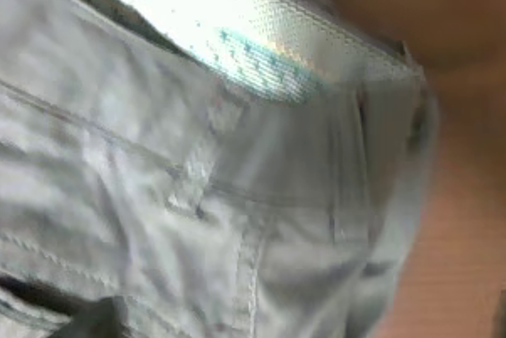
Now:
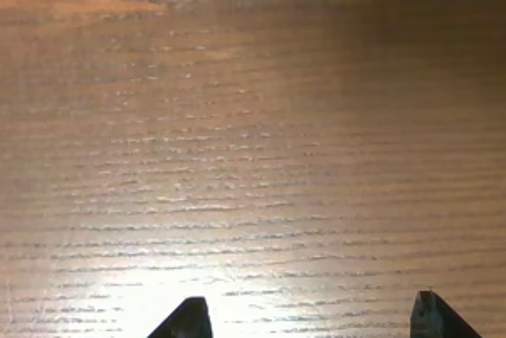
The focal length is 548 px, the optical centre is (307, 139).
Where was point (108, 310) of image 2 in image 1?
out of view
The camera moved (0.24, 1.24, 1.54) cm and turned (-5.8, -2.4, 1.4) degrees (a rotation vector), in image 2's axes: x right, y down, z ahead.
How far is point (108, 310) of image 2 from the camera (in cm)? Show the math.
In image 1: out of view, so can't triangulate
Depth by eye ≈ 20.8 cm
